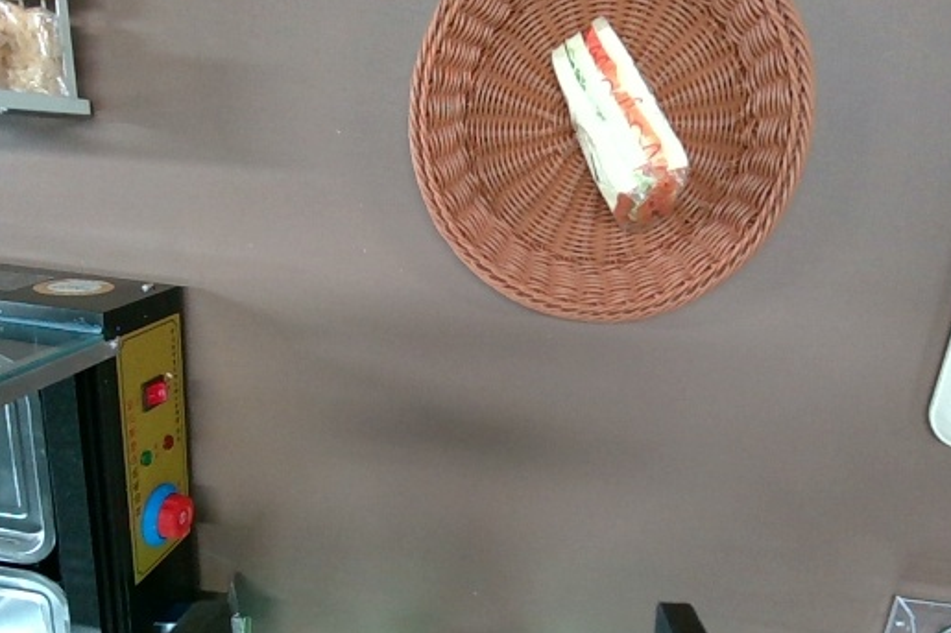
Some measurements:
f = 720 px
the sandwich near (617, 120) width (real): 58 millimeters
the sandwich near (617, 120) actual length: 151 millimeters
